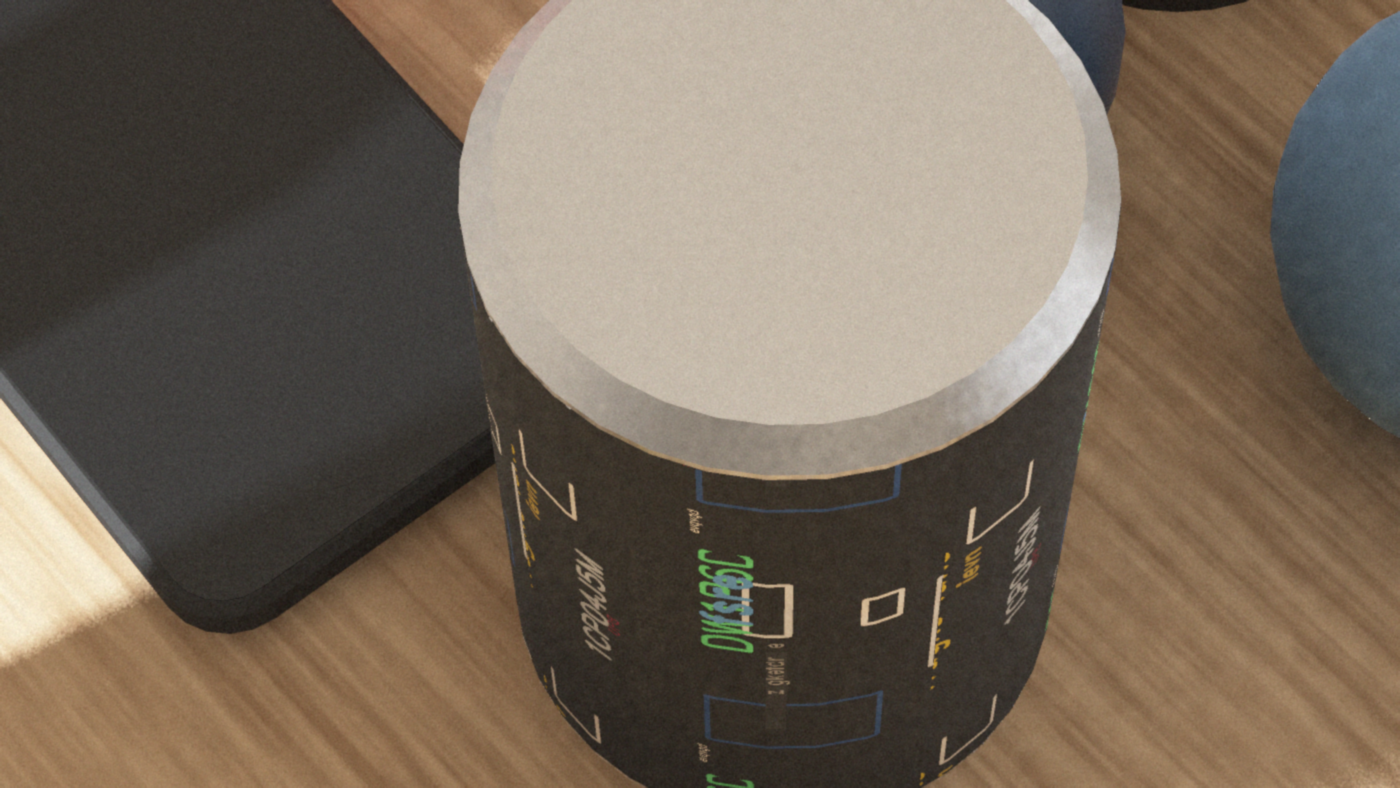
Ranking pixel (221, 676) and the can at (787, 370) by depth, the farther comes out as pixel (221, 676).
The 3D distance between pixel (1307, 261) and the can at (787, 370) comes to 112 millimeters.
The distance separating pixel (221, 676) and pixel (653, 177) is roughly 127 millimeters.
